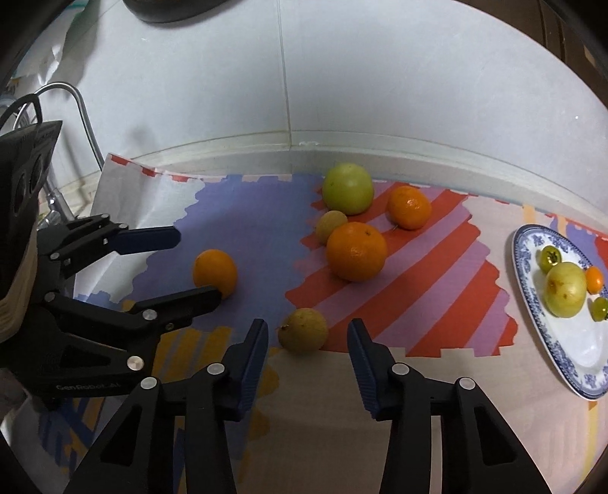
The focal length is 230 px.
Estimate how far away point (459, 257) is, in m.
0.171
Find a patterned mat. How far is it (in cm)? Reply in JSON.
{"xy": [418, 289], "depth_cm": 15.4}
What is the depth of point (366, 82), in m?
0.177
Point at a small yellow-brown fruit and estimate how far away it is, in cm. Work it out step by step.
Position in the image: (303, 331)
Endpoints: (289, 352), (319, 312)
Size in pixels = sqrt((319 - 289)^2 + (352 - 312)^2) = 50 px
Real size ≈ 2.7 cm
Distance = focal length * real size / size in pixels = 230 * 2.7 / 50 = 12.4 cm
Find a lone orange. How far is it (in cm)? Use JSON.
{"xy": [215, 272], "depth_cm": 14.3}
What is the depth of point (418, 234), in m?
0.192
